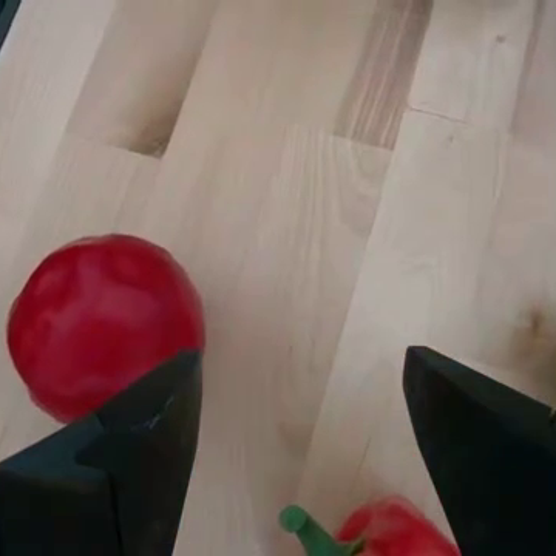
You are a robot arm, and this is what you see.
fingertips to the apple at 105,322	68mm
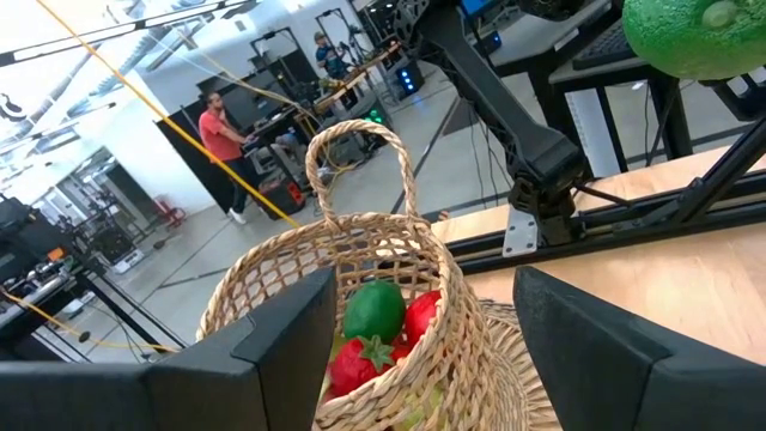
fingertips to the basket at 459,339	200mm
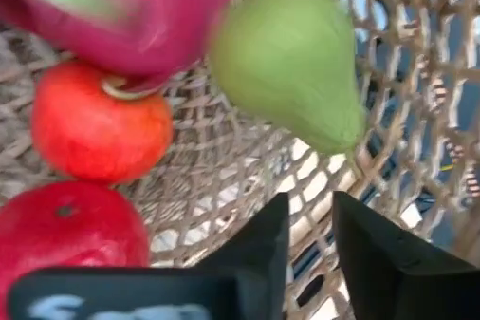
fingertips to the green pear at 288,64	65mm
